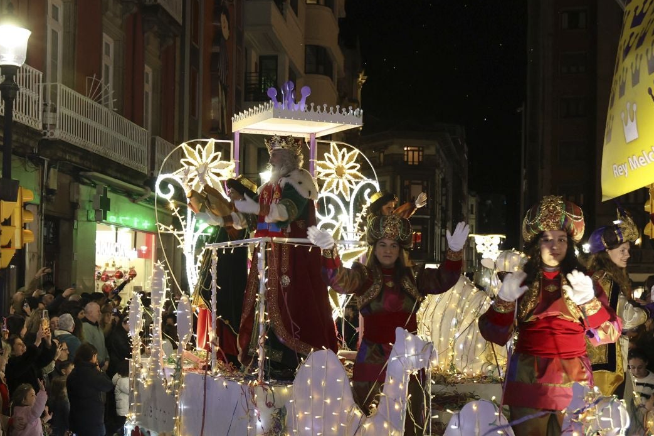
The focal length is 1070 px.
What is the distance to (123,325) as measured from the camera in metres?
14.6

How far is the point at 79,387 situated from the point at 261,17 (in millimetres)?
28002

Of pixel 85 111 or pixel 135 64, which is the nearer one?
pixel 85 111

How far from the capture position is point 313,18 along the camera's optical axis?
146ft

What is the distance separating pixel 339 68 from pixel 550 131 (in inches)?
704

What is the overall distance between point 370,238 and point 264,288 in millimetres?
1618

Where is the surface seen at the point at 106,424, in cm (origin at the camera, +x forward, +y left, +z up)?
(1363, 288, -269)

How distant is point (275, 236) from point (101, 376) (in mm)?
2296

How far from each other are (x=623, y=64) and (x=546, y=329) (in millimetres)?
1782

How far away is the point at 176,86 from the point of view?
30.5m

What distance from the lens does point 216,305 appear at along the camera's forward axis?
10777 mm

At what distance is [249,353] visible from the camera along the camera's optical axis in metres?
10.4

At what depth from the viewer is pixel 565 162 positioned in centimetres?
6549

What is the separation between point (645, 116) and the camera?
5.51m

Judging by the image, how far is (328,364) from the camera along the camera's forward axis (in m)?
7.32

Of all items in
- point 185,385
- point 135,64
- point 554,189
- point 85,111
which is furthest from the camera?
point 554,189

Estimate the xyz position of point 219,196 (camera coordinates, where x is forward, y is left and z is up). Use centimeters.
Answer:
(1083, 110, 22)

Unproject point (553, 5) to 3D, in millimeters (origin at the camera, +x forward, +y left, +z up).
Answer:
(66020, -13441, 12639)

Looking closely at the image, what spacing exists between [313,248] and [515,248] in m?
3.37

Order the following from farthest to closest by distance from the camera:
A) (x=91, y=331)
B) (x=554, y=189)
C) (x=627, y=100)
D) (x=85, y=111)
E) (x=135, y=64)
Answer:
(x=554, y=189) > (x=135, y=64) > (x=85, y=111) > (x=91, y=331) > (x=627, y=100)

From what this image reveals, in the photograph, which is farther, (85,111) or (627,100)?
(85,111)

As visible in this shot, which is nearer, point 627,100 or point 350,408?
point 627,100

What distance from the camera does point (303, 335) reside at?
33.4 ft
